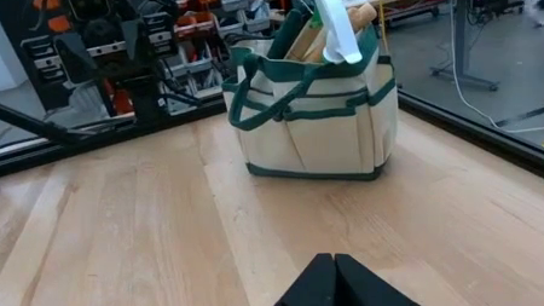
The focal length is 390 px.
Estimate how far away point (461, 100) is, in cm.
275.9
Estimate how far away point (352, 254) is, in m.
0.335
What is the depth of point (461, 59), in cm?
296.5
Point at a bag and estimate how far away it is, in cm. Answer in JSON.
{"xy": [312, 110], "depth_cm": 36.3}
